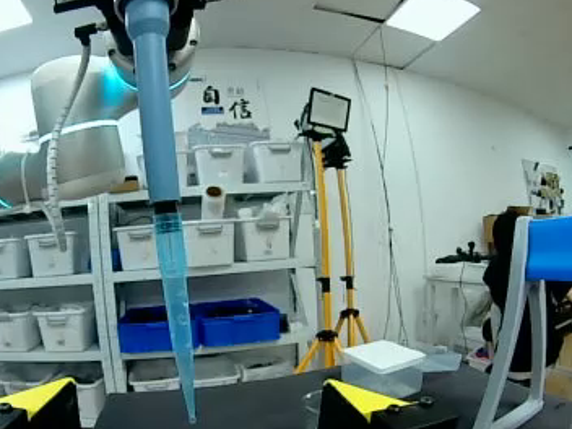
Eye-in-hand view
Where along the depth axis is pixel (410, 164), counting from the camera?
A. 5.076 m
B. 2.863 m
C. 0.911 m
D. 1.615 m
B. 2.863 m
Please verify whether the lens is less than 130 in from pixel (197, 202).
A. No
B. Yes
B. Yes
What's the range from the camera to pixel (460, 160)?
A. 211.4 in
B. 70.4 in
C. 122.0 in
C. 122.0 in
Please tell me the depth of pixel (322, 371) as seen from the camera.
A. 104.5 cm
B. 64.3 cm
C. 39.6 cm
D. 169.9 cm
B. 64.3 cm
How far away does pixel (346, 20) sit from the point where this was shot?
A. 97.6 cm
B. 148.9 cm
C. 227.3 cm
C. 227.3 cm
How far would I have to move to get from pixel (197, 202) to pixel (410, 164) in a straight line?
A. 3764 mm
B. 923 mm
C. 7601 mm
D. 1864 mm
D. 1864 mm
